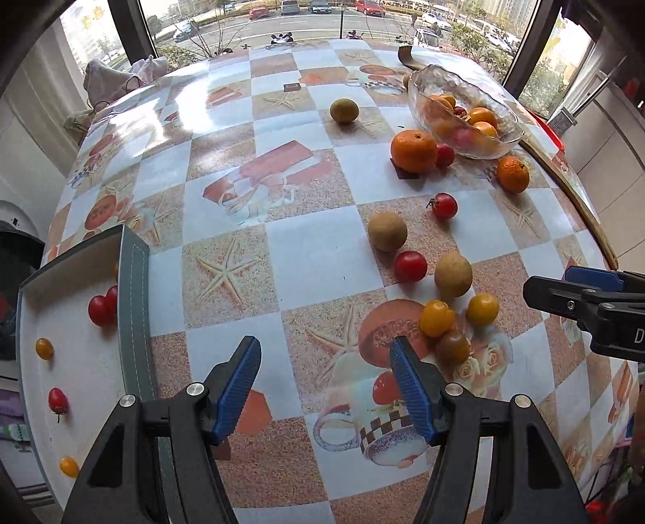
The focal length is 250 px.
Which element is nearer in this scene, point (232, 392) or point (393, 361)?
point (232, 392)

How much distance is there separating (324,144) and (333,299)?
0.137 metres

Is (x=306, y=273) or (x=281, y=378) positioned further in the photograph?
(x=306, y=273)

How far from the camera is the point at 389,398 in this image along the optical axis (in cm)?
13.0

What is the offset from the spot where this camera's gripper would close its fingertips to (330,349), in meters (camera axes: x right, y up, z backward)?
(0.003, -0.008, -0.010)

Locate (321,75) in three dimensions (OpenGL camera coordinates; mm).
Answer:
(-5, 261, -246)

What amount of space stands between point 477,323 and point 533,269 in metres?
0.093

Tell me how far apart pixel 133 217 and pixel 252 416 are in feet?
0.635

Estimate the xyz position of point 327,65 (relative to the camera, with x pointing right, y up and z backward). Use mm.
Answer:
(3, 295, -258)

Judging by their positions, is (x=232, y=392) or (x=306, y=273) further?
(x=306, y=273)

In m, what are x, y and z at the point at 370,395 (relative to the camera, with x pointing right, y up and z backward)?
(0.026, -0.069, -0.131)

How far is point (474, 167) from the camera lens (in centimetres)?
19.5

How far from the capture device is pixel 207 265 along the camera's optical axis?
0.157 meters

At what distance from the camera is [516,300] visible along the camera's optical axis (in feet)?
0.495

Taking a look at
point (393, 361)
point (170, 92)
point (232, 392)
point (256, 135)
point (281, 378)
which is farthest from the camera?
point (170, 92)

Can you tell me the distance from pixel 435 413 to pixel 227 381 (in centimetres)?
7.2

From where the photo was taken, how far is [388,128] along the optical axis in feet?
0.680

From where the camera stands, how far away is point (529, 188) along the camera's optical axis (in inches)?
7.57

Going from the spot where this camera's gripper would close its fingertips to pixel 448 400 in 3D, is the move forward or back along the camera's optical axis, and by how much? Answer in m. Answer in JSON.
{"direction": "back", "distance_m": 0.062}

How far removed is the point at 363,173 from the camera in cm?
18.5

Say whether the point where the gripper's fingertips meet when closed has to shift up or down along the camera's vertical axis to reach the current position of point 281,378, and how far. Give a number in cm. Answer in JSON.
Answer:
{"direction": "down", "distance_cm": 2.5}

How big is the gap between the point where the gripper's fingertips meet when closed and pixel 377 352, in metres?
0.034

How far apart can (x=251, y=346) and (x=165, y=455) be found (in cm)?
10.6

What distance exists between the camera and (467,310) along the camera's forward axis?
0.144 m

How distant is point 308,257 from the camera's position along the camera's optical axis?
0.524 feet

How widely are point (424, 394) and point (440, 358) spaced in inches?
2.94

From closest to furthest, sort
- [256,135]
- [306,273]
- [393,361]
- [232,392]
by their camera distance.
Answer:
[232,392]
[393,361]
[306,273]
[256,135]
